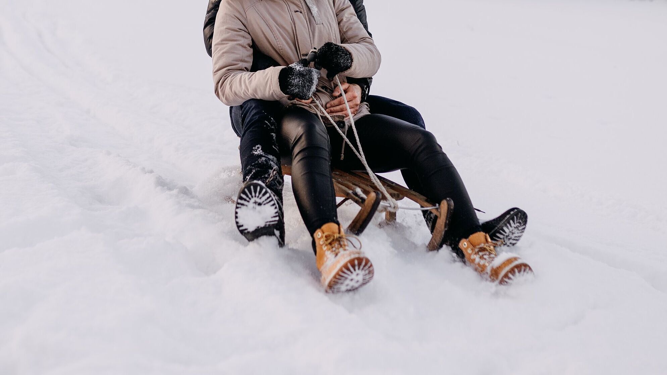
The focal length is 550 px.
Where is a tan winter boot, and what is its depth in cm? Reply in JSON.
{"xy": [492, 261], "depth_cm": 155.0}
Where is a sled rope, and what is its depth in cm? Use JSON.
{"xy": [362, 156], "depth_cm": 176.9}
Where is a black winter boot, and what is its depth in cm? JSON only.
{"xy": [494, 227], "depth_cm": 166.6}
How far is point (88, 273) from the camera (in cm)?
137.4
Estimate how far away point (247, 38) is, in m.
1.843
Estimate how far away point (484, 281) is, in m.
1.568
